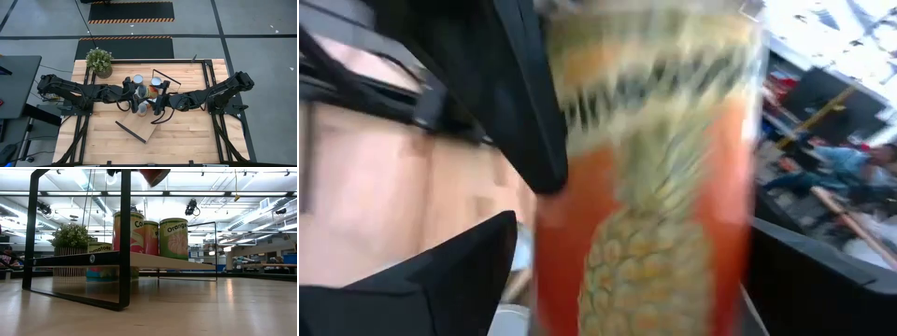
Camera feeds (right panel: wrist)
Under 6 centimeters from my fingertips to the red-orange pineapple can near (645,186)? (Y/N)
Y.
